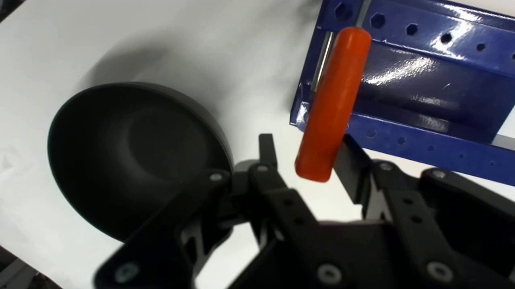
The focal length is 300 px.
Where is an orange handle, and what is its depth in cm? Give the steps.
Position in the image: (333, 104)
Edge pixels: (309, 179), (356, 27)
Size in pixels = sqrt((356 - 309)^2 + (179 - 27)^2) = 159 px
Real size: about 8.6 cm
Depth = focal length * real size / size in pixels = 300 * 8.6 / 159 = 16.2 cm
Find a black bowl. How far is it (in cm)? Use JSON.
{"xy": [96, 133], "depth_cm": 33.1}
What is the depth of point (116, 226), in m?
0.33
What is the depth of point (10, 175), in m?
0.38
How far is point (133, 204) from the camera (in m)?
0.35
